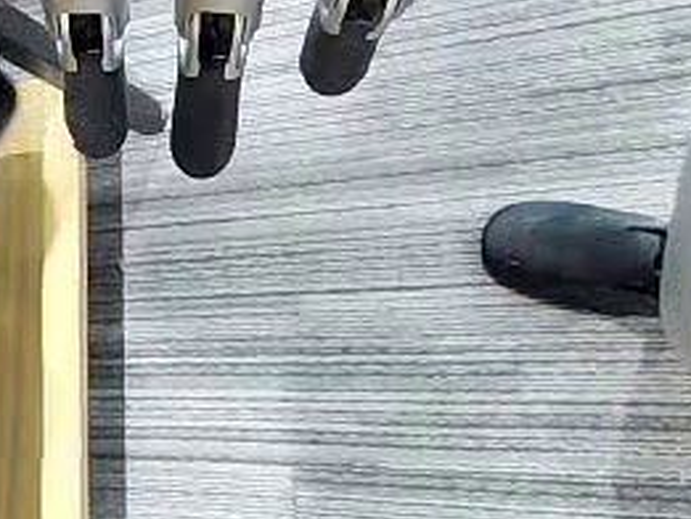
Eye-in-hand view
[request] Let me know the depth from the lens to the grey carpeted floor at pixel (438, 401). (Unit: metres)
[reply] Approx. 0.586 m.
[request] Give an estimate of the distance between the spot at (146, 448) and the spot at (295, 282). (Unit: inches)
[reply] Approx. 7.1 in.
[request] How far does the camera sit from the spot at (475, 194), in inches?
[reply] Approx. 23.2 in.
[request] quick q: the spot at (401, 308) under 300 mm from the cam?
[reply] No.
